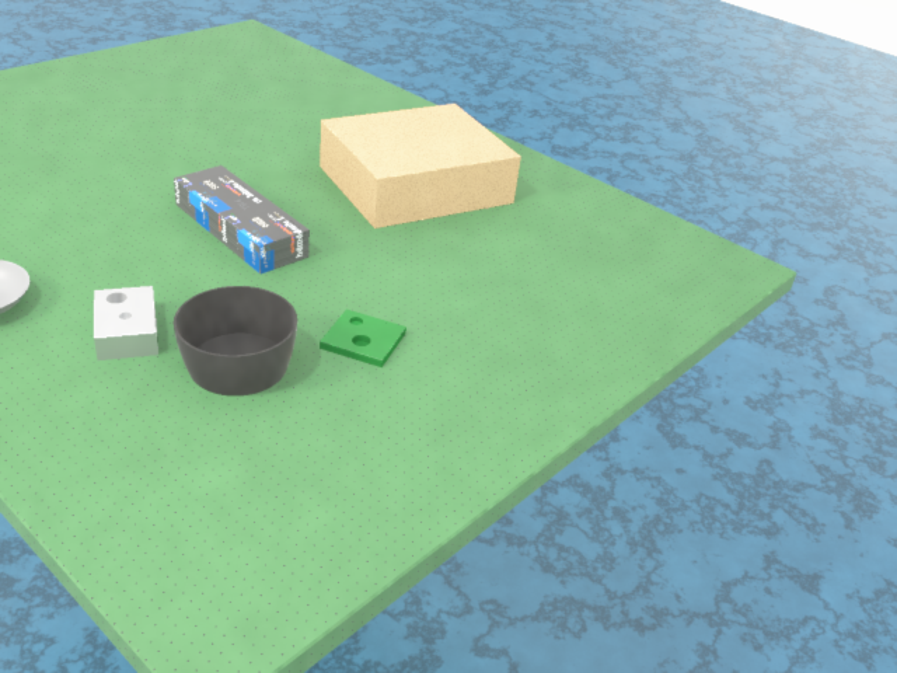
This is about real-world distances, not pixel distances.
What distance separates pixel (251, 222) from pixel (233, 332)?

Roughly 6.9in.

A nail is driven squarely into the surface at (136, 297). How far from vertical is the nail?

Roughly 0°.

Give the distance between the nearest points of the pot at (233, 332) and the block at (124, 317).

Roughly 1.0in.

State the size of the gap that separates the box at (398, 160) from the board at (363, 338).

Roughly 7.7in.

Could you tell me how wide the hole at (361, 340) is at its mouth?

Roughly 0.8in.

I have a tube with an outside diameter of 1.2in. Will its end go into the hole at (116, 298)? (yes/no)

No.

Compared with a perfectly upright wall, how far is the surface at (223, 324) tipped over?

Roughly 14°.

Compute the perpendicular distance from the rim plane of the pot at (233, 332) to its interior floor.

Roughly 2.1in.

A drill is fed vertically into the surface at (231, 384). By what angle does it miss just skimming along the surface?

Roughly 13°.

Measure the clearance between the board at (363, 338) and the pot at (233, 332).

Roughly 1.3in.

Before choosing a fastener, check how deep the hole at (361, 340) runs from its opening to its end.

Roughly 0.3in.

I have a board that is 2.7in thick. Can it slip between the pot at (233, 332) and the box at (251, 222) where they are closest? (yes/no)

Yes.

